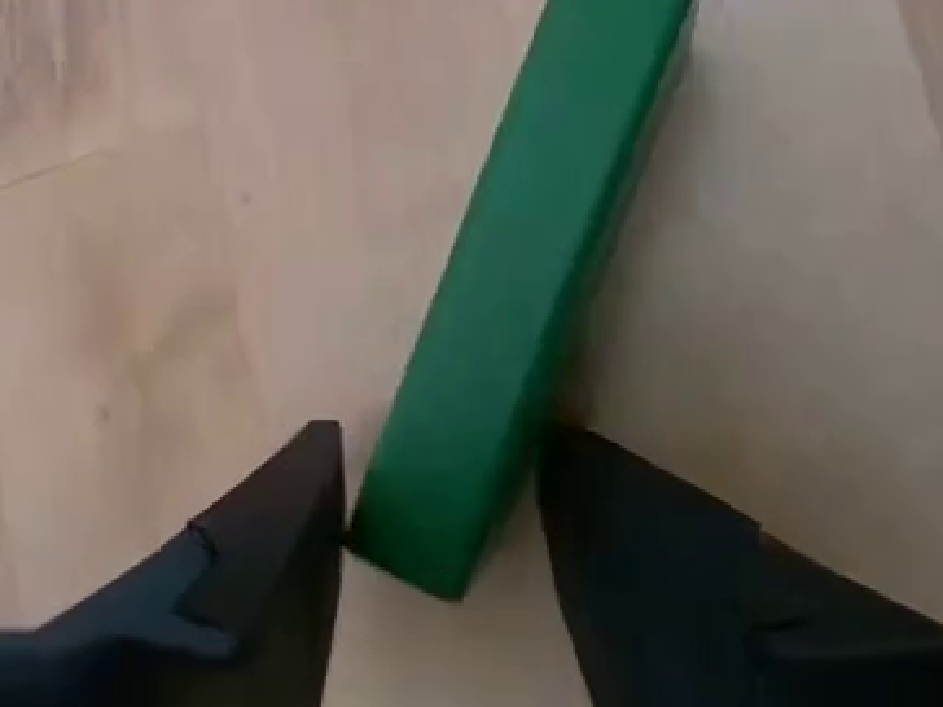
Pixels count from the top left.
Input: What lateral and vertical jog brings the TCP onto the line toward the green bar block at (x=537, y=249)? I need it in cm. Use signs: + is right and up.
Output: +0.7, +3.3
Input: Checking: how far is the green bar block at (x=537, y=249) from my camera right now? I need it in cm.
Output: 8.6
